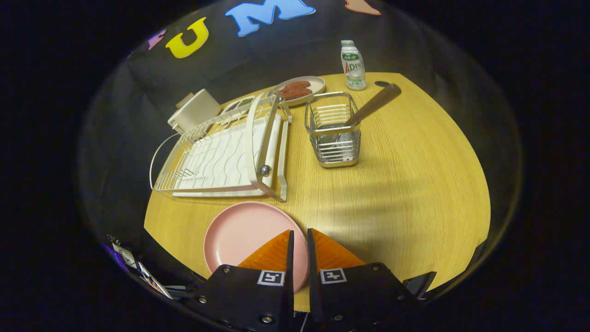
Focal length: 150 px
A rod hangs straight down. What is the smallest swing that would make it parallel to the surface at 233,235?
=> about 82°
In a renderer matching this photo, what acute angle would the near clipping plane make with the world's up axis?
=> about 51°
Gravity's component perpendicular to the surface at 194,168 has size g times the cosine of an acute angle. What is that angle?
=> about 3°
